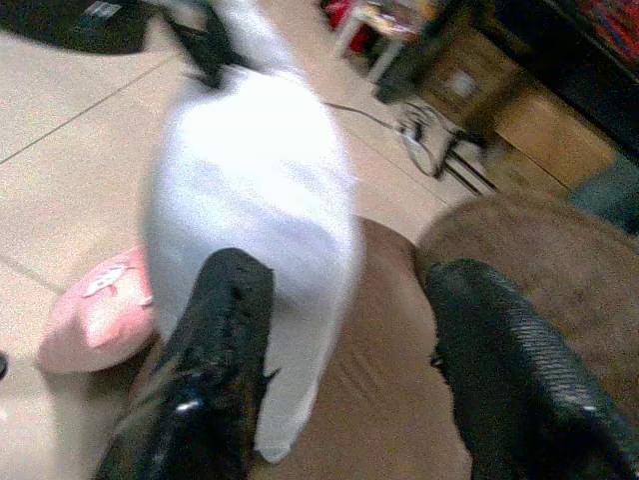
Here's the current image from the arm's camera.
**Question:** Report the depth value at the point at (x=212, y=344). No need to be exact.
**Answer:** 6 cm

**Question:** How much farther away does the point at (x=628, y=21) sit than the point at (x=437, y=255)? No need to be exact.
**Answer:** 57 cm

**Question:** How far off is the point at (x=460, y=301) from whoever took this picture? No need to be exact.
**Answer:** 8 cm

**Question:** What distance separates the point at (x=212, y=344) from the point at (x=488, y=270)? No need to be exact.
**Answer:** 6 cm

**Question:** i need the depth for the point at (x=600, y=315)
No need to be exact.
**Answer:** 61 cm

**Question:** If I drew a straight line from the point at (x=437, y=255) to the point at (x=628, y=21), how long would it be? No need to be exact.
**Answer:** 122 cm

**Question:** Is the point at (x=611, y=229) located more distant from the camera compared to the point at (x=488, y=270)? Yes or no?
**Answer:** yes

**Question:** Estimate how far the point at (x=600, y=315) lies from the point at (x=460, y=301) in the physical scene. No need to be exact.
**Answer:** 67 cm

